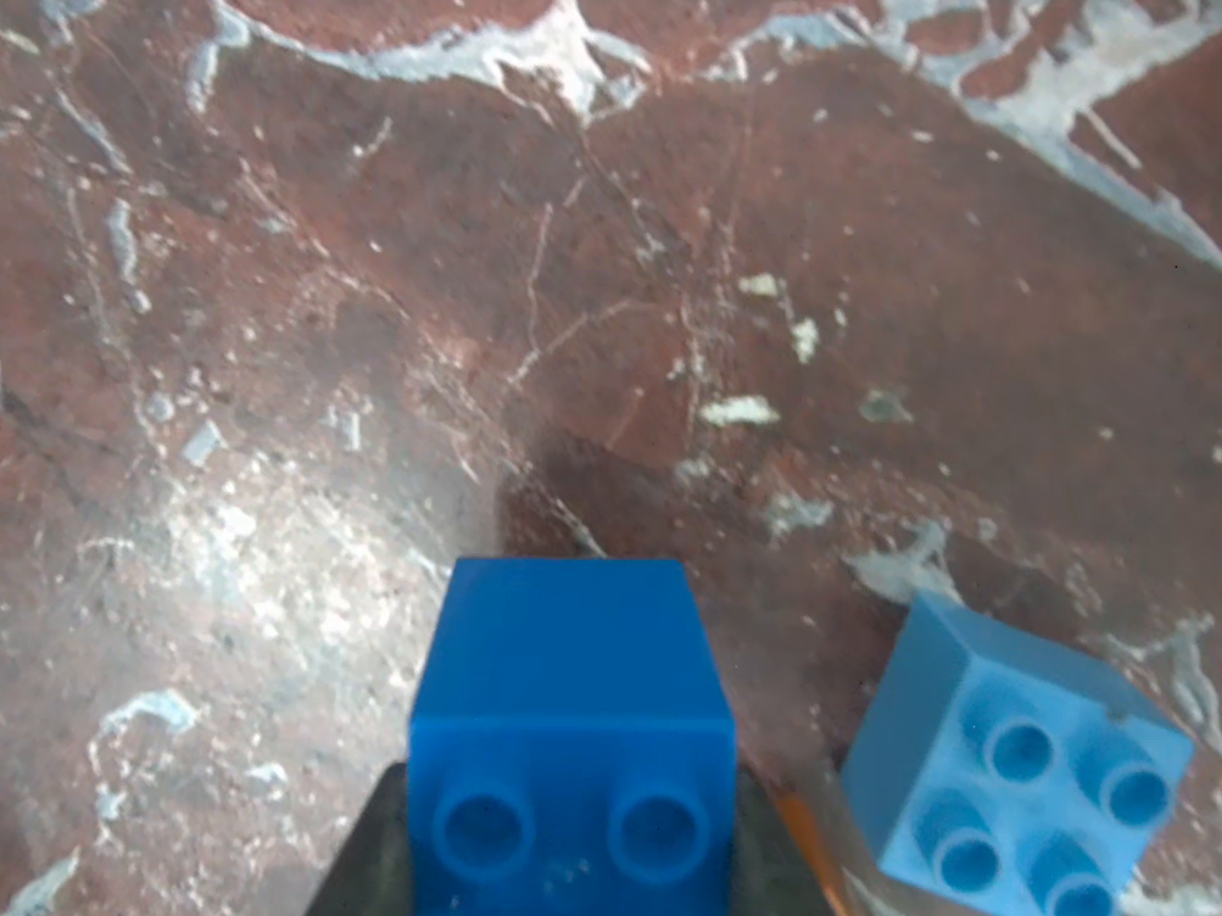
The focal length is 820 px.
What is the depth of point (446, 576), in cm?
12.9
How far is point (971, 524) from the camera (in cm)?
12.5
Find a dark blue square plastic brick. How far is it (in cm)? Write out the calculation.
Pixel: (569, 710)
Edge pixels: (409, 800), (733, 802)
Size in the image = sqrt((733 - 409)^2 + (802 - 800)^2) = 324 px
Physical size ≈ 3.1 cm
Depth = focal length * physical size / size in the image = 820 * 3.1 / 324 = 7.8 cm
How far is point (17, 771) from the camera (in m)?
0.14
